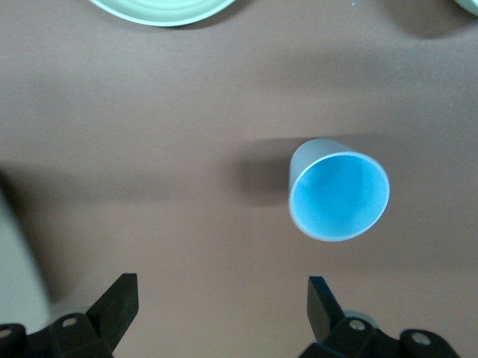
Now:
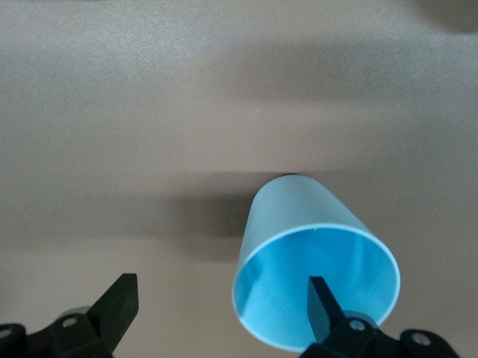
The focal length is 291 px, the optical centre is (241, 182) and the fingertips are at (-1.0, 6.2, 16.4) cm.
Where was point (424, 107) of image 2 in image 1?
[406, 88]
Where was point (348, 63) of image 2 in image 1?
[353, 62]
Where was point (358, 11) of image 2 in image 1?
[358, 28]
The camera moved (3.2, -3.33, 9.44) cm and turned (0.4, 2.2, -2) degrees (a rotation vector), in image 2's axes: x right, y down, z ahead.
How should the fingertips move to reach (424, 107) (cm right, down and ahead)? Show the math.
Match in image 1: (406, 88)
Lens distortion: small
Without the rotation = (406, 88) rotated by (-0.4, -2.2, 2) degrees = (394, 98)
Parallax in x = 394 - 424 = -30 px
Pixels from centre = 394 - 241 = 153 px
Depth = (focal length * move right - pixels from centre * move ahead) / parallax = (291 * 3.2 - 153 * 9.44) / (-30) = (931.2 - 1444.32) / (-30) = -513.12 / (-30) = 17.1 cm
Right of the camera ≈ 11.0 cm
Down from the camera ≈ -4.4 cm
Offset = (right, down, depth) - fingertips = (11.0, -4.4, 17.1) - (-1.0, 6.2, 16.4) = (12.0, -10.6, 0.7) cm
Is that point where the fingertips would close? no
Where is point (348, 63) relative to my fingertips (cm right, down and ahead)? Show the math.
Match in image 1: (353, 62)
Lens distortion: small
Without the rotation = (353, 62) rotated by (-0.4, -2.2, 2) degrees = (344, 70)
Parallax in y = 70 - 63 = 7 px, too small to triangulate
Estimated depth ≈ 16.9 cm
Right of the camera = (x - centre x) * depth / focal length = (348 - 241) * 16.9 / 291 = 6.2 cm
Down from the camera = (y - centre y) * depth / focal length = (63 - 182) * 16.9 / 291 = -6.9 cm
Offset = (right, down, depth) - fingertips = (6.2, -6.9, 16.9) - (-1.0, 6.2, 16.4) = (7.2, -13.1, 0.5) cm
Is that point where the fingertips would close? no
